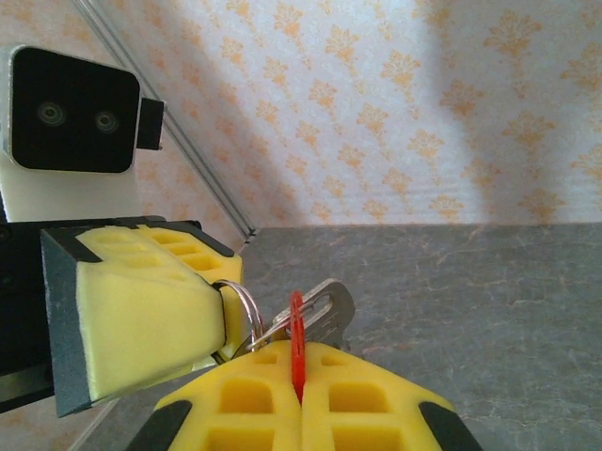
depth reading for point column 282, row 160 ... 786 mm
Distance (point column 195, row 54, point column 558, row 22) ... 589 mm
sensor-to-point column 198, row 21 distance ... 648 mm
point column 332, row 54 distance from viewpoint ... 558 mm
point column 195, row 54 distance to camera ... 709 mm
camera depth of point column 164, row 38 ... 723 mm
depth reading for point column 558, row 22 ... 394 mm
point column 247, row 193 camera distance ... 941 mm
